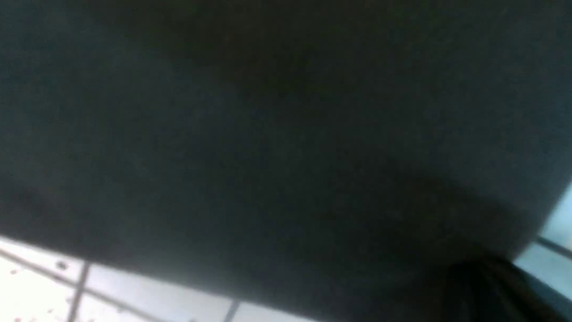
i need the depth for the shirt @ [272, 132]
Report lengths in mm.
116 mm
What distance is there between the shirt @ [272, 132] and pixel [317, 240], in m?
0.031 m
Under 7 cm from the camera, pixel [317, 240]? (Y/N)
N
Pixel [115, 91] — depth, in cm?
11.9 cm
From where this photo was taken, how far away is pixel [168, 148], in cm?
12.2 cm
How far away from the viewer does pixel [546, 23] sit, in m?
0.098 m
